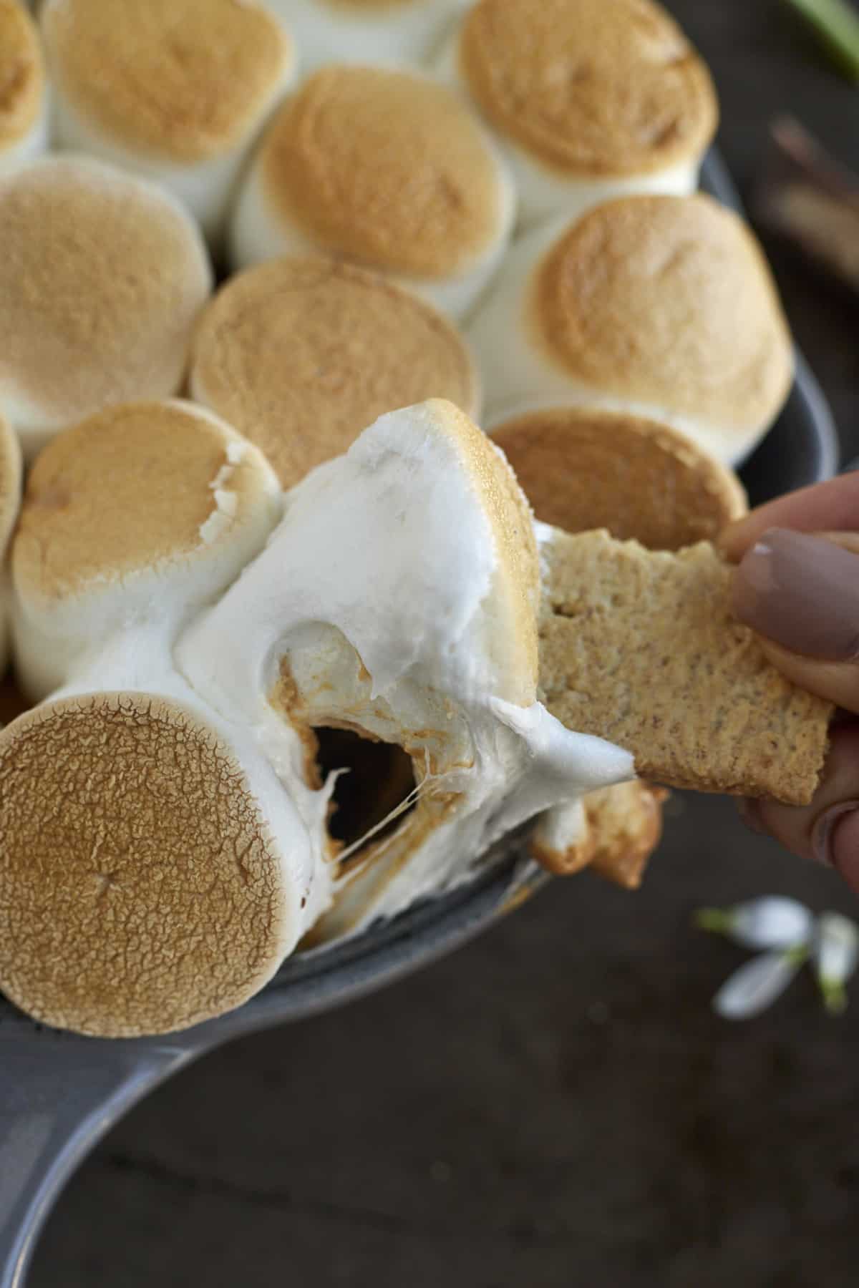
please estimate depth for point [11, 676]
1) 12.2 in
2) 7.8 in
2
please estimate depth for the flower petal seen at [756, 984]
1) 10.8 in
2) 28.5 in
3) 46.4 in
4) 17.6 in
1
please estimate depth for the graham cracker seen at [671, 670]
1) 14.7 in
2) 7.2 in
2
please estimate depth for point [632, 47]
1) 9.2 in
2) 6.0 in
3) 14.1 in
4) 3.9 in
1
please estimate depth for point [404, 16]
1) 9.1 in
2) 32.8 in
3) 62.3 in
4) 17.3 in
1
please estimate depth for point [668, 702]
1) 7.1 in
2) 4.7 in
1
